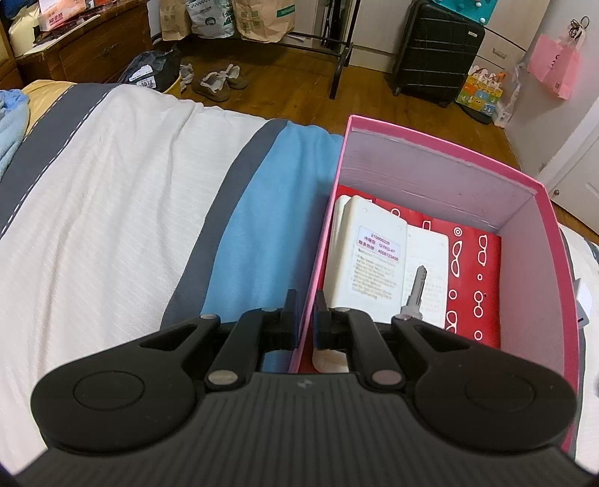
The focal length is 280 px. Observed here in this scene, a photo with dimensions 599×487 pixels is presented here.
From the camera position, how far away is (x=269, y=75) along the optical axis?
1.188 metres

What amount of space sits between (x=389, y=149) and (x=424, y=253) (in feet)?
0.315

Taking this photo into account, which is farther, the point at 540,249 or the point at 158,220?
the point at 158,220

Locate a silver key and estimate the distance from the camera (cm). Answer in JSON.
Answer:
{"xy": [413, 294], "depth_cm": 21.1}

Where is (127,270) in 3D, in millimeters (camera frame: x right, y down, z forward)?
(-165, 38, 226)

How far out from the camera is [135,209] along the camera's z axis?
10.22 inches

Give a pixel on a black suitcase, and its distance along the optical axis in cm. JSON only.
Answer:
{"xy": [436, 49], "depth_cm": 98.7}

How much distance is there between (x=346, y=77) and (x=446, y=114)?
564mm

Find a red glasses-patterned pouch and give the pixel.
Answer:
(476, 270)

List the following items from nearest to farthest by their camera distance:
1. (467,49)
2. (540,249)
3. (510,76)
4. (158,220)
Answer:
(540,249) < (158,220) < (467,49) < (510,76)

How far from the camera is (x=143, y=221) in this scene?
0.254 metres

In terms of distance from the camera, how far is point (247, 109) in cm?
103.1

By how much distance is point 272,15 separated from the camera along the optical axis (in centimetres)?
93.8

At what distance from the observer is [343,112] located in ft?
3.604

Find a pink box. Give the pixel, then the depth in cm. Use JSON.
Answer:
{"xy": [442, 149], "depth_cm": 20.4}

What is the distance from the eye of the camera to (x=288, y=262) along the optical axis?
0.836 feet

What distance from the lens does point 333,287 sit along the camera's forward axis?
177 millimetres

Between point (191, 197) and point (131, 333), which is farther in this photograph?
point (191, 197)

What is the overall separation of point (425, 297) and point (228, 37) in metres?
1.382

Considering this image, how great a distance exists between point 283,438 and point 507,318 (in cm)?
27.7

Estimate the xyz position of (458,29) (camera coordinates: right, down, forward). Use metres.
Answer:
(0.705, -0.903, 0.863)
